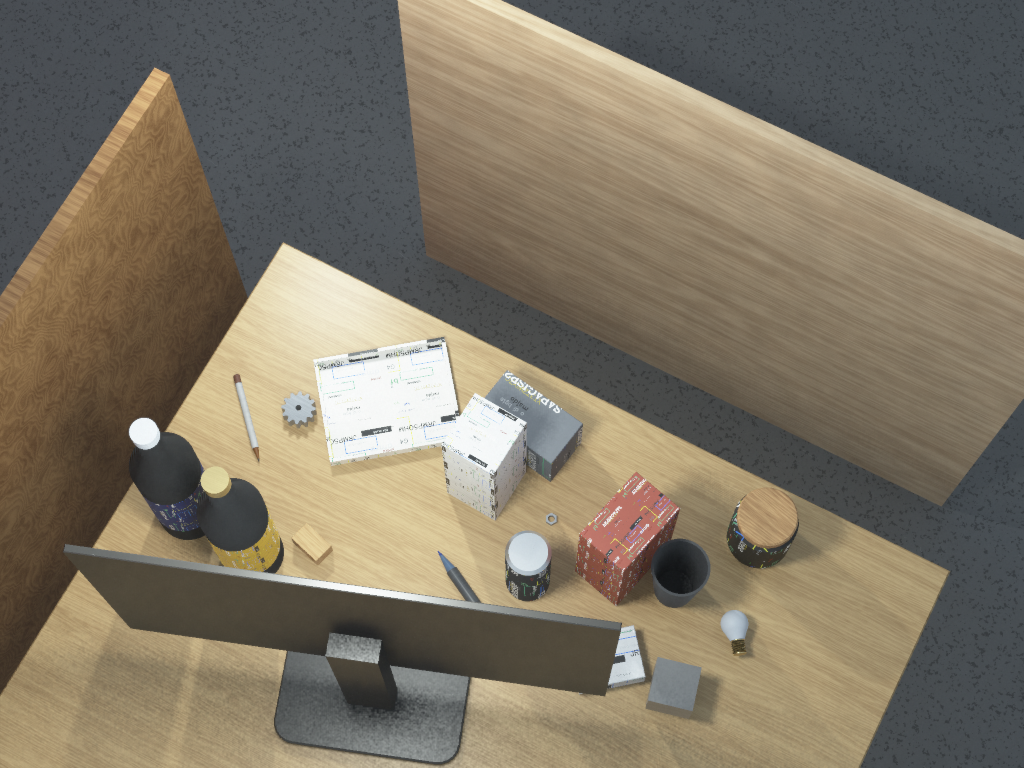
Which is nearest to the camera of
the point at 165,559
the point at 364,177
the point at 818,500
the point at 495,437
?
the point at 165,559

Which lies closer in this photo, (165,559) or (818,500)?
(165,559)

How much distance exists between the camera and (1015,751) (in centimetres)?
287.6

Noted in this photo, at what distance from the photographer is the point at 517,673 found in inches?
78.77

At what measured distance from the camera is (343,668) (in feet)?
6.481

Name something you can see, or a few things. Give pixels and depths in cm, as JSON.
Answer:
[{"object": "bottle", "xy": [167, 477], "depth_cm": 206.3}, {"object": "can", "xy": [528, 565], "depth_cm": 210.8}]

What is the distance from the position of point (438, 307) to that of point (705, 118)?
946 millimetres

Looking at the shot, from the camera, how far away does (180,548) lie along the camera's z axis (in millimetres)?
2254

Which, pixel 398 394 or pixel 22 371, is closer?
pixel 22 371

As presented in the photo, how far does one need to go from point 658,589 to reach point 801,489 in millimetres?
919

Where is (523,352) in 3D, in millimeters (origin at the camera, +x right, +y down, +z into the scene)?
(19, -53, 3105)

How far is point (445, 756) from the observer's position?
2157 millimetres

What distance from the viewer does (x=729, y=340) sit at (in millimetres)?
2845

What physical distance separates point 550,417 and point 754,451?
0.889 meters

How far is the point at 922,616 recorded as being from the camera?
222.3 centimetres

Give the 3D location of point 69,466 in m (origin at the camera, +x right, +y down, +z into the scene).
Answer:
(-0.566, 0.105, 2.378)

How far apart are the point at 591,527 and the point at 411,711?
1.038ft

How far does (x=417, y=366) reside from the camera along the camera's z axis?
2.331 metres
